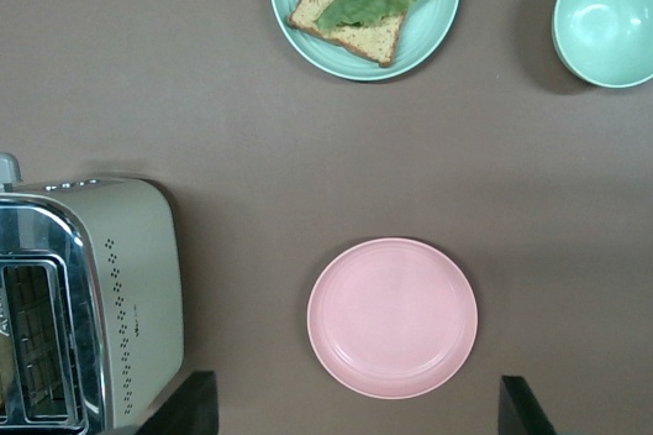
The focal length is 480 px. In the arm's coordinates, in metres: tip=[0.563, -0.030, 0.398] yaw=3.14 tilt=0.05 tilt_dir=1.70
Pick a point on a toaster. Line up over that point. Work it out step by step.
Toaster: pixel (87, 292)
Where the gripper would land: (378, 226)
Error right in the picture ~ -0.239 m
Error up in the picture ~ -0.022 m
Picture right, in the arm's axes = (cos(yaw), sin(yaw)) = (cos(3.14), sin(3.14)) = (-1.000, 0.002)
Picture up, in the arm's axes = (-sin(yaw), cos(yaw)) = (-0.002, -1.000)
Move = error right * picture right + error up * picture up = -0.239 * (-1.000, 0.002) + (-0.022) * (-0.002, -1.000) = (0.239, 0.022) m
Target = tip + move = (0.563, -0.030) + (0.239, 0.022) = (0.802, -0.008) m
Distance to move = sqrt(0.239**2 + 0.022**2) = 0.240 m
Lined up to begin with (within 0.02 m)? 0.240 >= 0.02, so no
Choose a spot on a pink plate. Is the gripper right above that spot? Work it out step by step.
Pink plate: pixel (391, 304)
Where the gripper would land: (378, 226)
Error right in the picture ~ 0.014 m
Error up in the picture ~ -0.096 m
Picture right, in the arm's axes = (cos(yaw), sin(yaw)) = (cos(3.14), sin(3.14)) = (-1.000, 0.002)
Picture up, in the arm's axes = (-sin(yaw), cos(yaw)) = (-0.002, -1.000)
Move = error right * picture right + error up * picture up = 0.014 * (-1.000, 0.002) + (-0.096) * (-0.002, -1.000) = (-0.014, 0.096) m
Target = tip + move = (0.563, -0.030) + (-0.014, 0.096) = (0.549, 0.066) m
Distance to move = sqrt((-0.014)**2 + 0.096**2) = 0.097 m
Lined up (within 0.02 m)? 0.097 >= 0.02, so no
